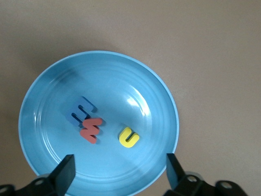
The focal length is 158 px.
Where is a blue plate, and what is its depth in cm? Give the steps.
Position in the image: (163, 93)
Edge pixels: (19, 123), (178, 123)
Apparent span = 178 - 19 = 159 px
Real span ≈ 19.3 cm
Depth = focal length × real span / apparent span = 158 × 19.3 / 159 = 19.2 cm
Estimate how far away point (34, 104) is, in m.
0.191
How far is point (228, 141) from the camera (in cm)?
23.8
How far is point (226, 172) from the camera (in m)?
0.246
